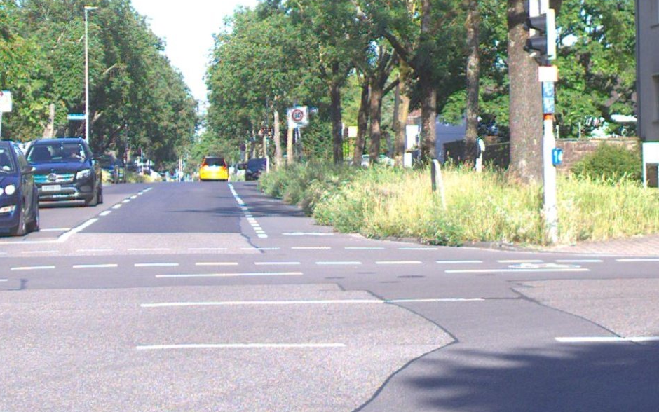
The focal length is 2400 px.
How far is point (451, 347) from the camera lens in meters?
16.6

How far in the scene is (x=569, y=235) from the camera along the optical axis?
30.8 m

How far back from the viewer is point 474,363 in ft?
50.2

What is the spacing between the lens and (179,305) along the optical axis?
20692 mm

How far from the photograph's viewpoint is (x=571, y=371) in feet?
47.9

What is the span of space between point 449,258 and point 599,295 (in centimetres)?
679

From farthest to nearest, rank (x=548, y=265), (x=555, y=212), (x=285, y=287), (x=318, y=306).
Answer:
(x=555, y=212) > (x=548, y=265) > (x=285, y=287) > (x=318, y=306)

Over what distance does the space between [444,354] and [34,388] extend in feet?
10.8

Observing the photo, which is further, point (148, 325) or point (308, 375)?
point (148, 325)

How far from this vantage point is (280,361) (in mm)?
15425

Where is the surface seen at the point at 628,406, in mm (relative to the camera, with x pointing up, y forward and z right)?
(-1046, 12734, 1570)

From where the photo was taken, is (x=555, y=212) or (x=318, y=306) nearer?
(x=318, y=306)

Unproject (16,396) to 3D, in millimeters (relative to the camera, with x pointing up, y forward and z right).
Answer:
(-1067, 13481, -1759)

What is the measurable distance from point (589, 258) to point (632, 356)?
38.4ft

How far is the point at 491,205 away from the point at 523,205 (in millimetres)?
838

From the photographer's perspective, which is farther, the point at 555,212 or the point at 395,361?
the point at 555,212

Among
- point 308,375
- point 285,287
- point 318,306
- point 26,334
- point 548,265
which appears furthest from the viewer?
point 548,265

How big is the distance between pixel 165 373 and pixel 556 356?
270 centimetres

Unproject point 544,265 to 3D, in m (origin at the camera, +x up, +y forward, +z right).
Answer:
(-0.64, 25.98, 2.31)

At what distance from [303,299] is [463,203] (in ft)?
39.4

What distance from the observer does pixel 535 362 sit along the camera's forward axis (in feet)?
50.0

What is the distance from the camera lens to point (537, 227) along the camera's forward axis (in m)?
30.9

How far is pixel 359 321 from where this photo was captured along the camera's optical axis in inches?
734
